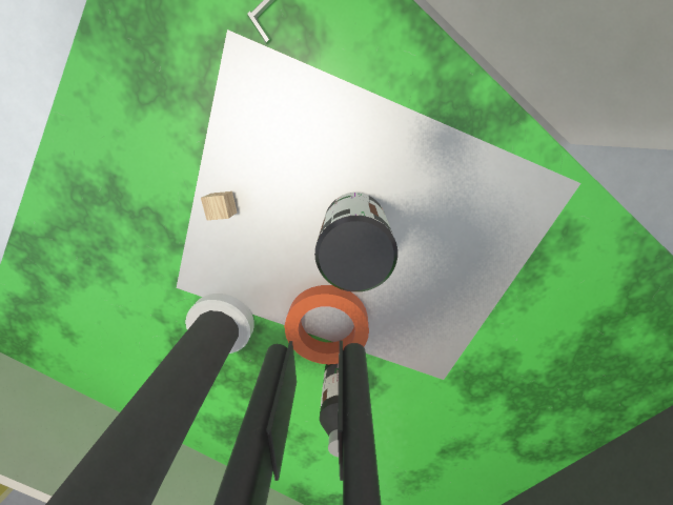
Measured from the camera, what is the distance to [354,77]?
0.31 metres

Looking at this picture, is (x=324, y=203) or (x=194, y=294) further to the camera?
(x=194, y=294)

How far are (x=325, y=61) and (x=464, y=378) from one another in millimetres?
456

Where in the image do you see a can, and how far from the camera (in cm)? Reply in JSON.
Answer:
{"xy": [355, 244], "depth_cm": 25.7}

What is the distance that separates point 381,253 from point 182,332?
343 mm

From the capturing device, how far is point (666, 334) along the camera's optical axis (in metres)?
0.40

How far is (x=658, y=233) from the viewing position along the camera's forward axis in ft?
3.78

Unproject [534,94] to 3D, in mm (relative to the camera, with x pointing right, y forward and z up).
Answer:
(622, 935, 497)

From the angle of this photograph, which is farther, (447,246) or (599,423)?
(599,423)

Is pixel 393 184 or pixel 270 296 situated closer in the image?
pixel 393 184

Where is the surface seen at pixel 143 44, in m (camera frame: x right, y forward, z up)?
(-0.197, 0.304, 0.212)

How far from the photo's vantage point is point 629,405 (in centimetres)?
45.1

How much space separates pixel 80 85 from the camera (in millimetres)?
321

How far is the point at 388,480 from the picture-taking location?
54.3 cm

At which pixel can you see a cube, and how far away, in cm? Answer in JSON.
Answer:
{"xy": [219, 205], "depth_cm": 33.6}

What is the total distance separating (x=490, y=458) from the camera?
509mm

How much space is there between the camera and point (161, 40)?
30.2cm

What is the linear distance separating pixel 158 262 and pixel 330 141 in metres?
0.28

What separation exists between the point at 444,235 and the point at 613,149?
3.736 ft
